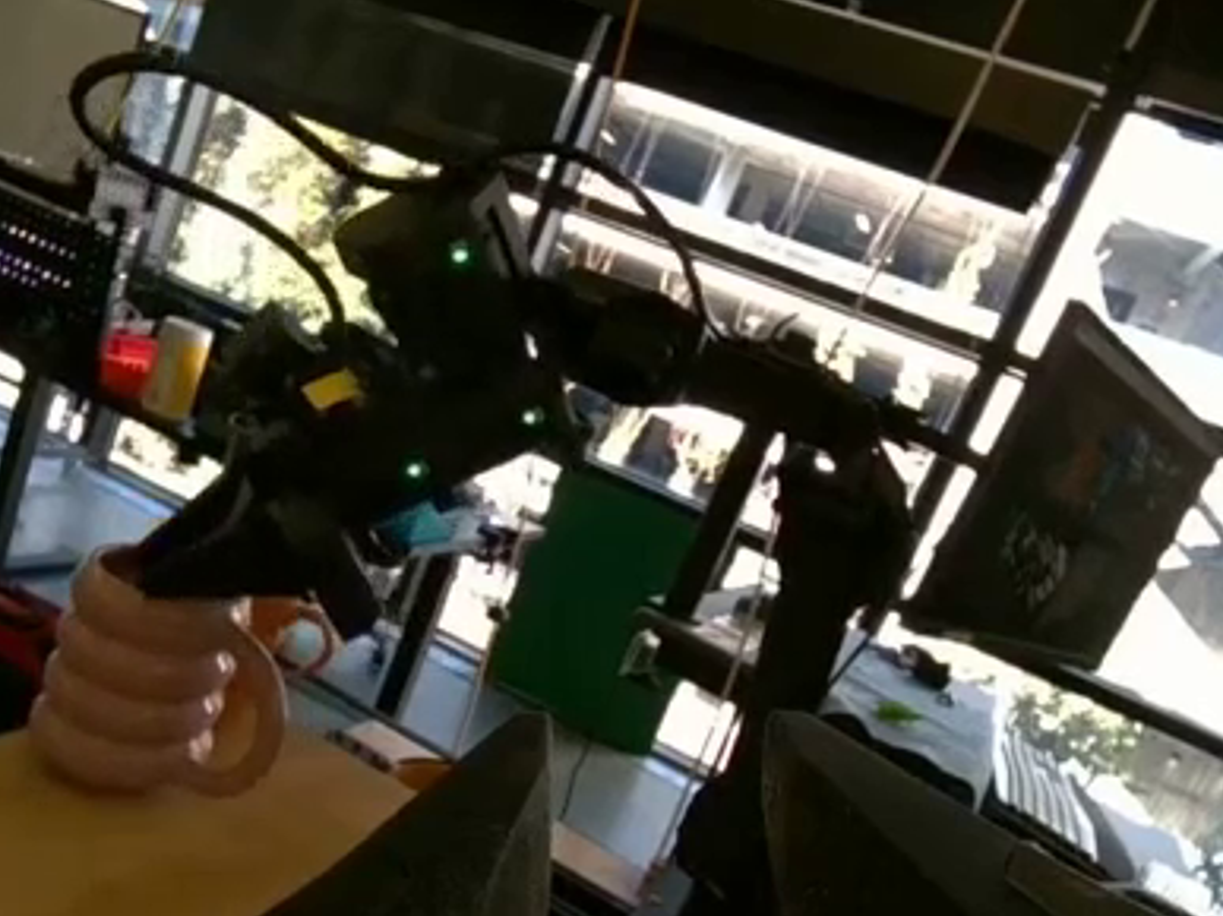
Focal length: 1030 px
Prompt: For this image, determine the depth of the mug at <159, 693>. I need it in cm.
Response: 50.2 centimeters

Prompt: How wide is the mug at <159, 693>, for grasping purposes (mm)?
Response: 117 millimeters

